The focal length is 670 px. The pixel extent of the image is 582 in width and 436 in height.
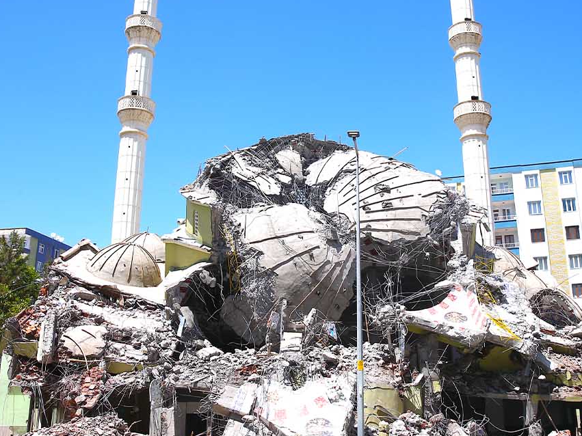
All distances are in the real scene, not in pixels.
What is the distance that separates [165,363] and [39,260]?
4694 cm

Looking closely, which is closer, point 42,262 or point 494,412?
point 494,412

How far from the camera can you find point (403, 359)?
1973cm

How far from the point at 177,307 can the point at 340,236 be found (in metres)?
6.22

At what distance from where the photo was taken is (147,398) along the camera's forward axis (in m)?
21.8

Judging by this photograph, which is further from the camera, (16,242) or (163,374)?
(16,242)

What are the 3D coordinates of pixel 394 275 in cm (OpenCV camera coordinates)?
(354, 196, 2302)

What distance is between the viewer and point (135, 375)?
20548 mm

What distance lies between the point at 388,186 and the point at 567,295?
9853mm

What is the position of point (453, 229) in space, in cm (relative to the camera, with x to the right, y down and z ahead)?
(560, 41, 2310)

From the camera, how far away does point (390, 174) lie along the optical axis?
2336 centimetres

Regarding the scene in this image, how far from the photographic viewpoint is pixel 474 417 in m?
21.8

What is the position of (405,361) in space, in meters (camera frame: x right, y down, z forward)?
(3.35, 4.22, 19.74)

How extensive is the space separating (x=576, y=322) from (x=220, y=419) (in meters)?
14.9

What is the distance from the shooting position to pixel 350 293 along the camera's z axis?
22151 millimetres

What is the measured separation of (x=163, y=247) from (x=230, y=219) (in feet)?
20.4

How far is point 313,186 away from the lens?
2445 cm

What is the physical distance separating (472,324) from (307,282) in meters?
5.35

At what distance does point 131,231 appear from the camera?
114 feet

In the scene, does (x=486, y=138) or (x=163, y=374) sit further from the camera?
(x=486, y=138)

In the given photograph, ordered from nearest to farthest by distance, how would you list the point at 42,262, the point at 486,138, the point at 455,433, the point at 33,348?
the point at 455,433, the point at 33,348, the point at 486,138, the point at 42,262

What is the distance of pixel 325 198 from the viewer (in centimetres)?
2391

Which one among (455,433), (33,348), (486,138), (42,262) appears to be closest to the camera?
(455,433)
